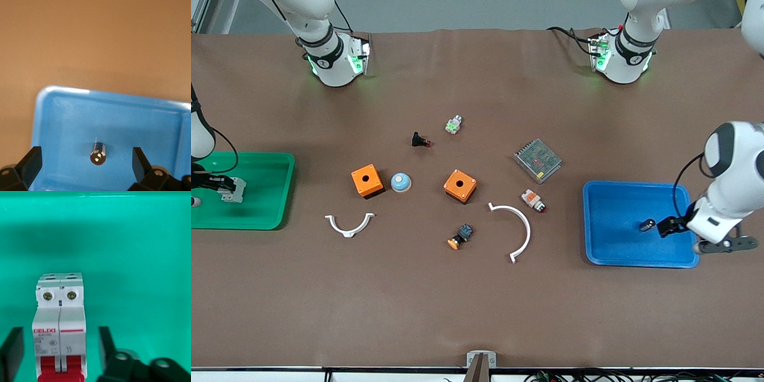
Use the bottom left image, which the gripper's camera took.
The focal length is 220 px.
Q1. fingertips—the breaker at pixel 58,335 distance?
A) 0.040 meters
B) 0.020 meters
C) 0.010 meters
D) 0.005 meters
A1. B)

